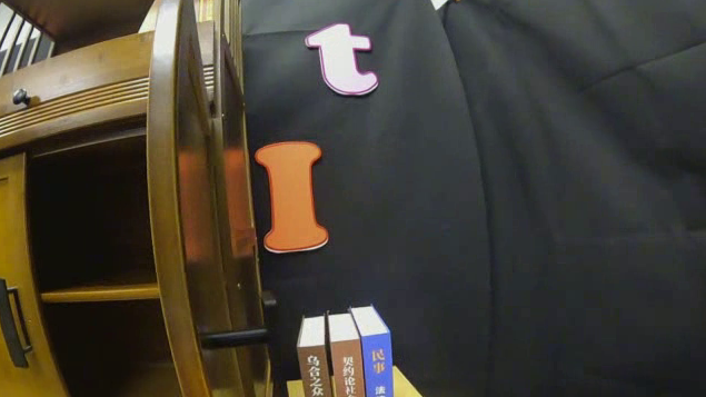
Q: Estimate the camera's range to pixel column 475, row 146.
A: Maybe 1.042 meters.
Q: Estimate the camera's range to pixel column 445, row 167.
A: Maybe 1.020 meters.
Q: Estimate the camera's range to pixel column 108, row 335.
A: Maybe 0.688 meters.
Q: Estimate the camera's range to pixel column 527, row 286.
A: Maybe 0.885 meters.
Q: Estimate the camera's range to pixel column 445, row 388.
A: Maybe 0.956 meters.
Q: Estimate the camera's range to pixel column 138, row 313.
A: Maybe 0.718 meters.
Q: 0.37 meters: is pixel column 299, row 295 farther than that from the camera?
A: yes
